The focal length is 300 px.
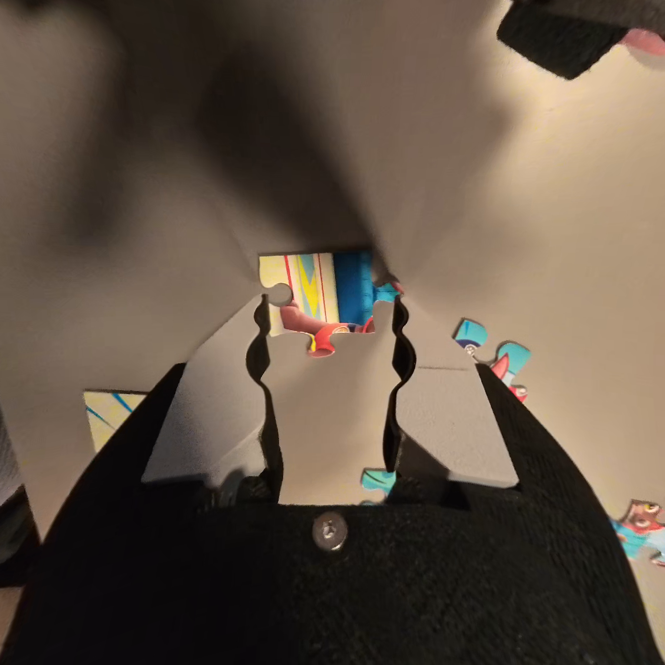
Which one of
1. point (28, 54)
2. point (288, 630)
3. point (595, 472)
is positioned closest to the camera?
point (288, 630)

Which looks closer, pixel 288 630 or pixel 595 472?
pixel 288 630

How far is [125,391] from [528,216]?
0.242m

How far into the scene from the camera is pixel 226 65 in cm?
12.8

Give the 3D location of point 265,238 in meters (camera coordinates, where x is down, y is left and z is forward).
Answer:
(-0.049, 0.034, 0.151)

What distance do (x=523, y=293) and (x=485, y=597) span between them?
0.485ft

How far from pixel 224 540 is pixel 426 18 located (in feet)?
0.620

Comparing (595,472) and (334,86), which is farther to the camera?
(595,472)

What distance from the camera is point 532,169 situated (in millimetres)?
137

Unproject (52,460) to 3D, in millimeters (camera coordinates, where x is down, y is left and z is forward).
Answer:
(83, 185, 200)

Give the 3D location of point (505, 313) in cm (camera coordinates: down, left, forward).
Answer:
(-1.1, -9.2, 15.9)

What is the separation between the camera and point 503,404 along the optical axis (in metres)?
0.079

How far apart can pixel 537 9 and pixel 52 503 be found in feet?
1.115

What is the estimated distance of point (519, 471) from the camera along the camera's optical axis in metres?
0.064

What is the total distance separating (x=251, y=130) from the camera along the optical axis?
136mm

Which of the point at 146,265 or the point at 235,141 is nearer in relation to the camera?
the point at 235,141

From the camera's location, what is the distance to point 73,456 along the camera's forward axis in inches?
7.83

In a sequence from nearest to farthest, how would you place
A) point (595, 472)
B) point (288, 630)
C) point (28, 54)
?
1. point (288, 630)
2. point (28, 54)
3. point (595, 472)

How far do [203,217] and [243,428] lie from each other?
120 mm

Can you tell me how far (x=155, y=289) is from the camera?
0.531 ft

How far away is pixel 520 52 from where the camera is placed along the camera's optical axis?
75 millimetres

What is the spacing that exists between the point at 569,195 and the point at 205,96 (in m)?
0.176

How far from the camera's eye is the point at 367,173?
0.140m
